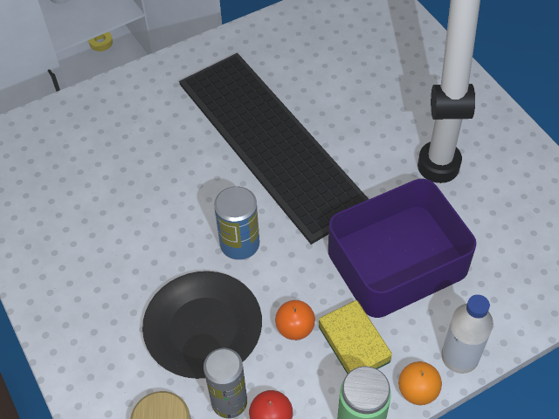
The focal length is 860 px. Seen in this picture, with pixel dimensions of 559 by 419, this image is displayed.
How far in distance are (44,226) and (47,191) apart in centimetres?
7.3

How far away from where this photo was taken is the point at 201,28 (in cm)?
213.4

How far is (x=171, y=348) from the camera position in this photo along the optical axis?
132.2cm

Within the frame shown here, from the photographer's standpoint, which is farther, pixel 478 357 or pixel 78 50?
pixel 78 50

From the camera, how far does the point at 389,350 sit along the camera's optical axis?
128.7 cm

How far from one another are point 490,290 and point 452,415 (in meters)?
0.911

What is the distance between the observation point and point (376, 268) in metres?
1.399

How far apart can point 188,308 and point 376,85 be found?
57.5 centimetres

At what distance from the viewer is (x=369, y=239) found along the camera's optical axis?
143.0 centimetres

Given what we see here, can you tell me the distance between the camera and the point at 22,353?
2.315 metres

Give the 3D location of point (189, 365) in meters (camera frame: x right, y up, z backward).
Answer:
(-0.135, -0.235, -1.301)

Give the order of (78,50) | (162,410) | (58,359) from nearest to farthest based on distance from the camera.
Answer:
(162,410) < (58,359) < (78,50)

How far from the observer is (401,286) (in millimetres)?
1295

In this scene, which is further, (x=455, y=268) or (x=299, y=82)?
(x=299, y=82)

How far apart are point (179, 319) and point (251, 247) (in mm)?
162

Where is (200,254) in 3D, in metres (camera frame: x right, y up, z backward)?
(-0.130, -0.074, -1.425)

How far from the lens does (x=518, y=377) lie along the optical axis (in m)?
2.244
